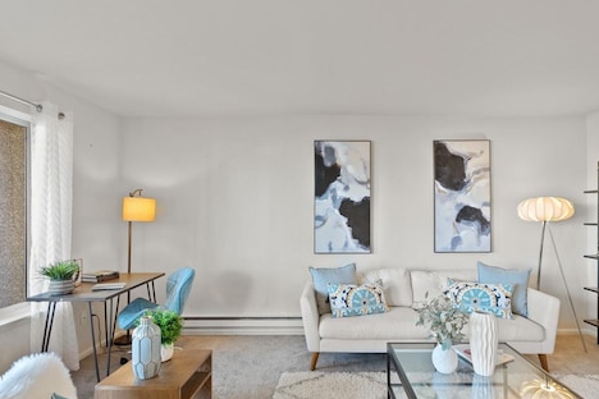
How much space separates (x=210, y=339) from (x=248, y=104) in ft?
8.32

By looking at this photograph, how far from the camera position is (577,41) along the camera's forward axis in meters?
2.29

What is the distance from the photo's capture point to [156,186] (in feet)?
14.3

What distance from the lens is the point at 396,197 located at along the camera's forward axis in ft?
13.5

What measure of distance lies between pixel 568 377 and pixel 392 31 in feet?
9.88

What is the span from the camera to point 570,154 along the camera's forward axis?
157 inches

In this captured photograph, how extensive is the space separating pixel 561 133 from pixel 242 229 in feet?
12.3

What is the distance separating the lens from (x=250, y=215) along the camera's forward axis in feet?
14.0

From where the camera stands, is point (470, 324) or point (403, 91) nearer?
point (470, 324)

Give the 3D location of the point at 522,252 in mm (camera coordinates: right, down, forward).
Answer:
(2514, 598, 3974)

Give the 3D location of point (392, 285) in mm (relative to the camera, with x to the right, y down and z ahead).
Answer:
(962, 891, 3704)

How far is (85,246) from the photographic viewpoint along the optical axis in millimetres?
3688

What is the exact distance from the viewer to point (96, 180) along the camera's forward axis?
3.90 m

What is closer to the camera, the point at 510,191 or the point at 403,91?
the point at 403,91

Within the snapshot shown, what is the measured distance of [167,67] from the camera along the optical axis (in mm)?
2885

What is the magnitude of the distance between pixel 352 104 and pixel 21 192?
3.00 metres

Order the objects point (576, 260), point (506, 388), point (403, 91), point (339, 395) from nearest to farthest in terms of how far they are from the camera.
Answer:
point (506, 388) → point (339, 395) → point (403, 91) → point (576, 260)

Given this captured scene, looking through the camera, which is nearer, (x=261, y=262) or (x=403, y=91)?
(x=403, y=91)

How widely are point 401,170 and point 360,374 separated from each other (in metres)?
2.21

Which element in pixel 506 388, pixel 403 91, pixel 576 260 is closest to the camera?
pixel 506 388

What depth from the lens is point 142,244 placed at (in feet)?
14.2

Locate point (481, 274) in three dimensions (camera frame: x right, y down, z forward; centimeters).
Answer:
(181, 74, 352)

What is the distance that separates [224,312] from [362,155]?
2372 millimetres
